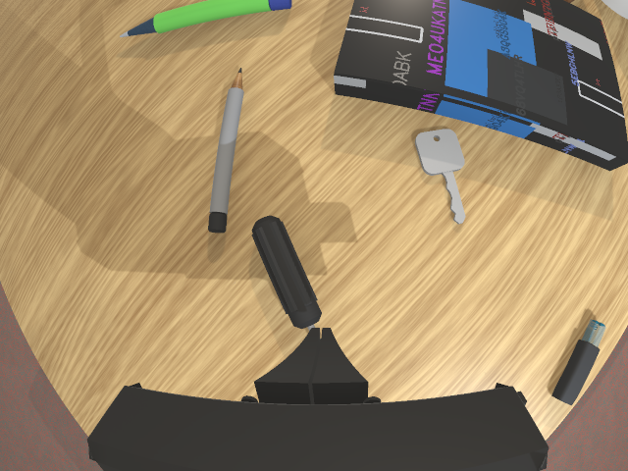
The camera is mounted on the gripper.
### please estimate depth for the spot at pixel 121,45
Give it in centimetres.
About 21.4 centimetres from the camera.

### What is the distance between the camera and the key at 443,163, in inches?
The key at 443,163 sits about 6.7 inches away.

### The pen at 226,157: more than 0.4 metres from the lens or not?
no

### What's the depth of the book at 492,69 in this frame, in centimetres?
Roughly 15.4 centimetres.

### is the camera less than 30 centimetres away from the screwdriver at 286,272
yes

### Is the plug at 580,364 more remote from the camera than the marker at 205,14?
no

